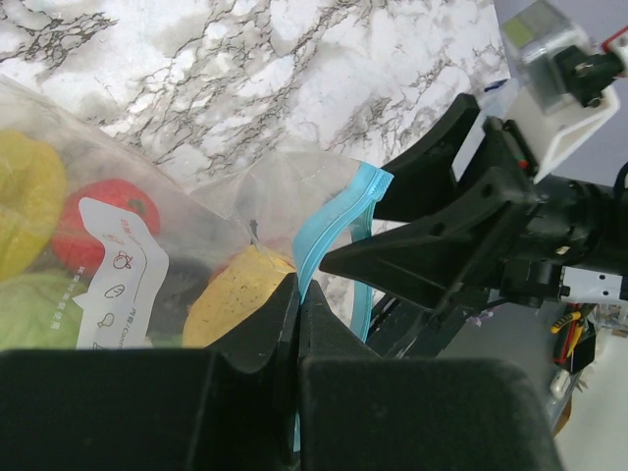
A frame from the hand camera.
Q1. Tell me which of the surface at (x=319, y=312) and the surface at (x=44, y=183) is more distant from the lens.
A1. The surface at (x=44, y=183)

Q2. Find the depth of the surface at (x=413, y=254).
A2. Around 22.5 cm

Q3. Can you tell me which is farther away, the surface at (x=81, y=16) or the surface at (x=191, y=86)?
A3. The surface at (x=191, y=86)

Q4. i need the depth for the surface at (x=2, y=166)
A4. Around 24.6 cm

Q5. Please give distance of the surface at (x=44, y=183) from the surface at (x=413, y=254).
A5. Around 24.8 cm

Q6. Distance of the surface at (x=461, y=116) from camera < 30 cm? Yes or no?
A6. Yes

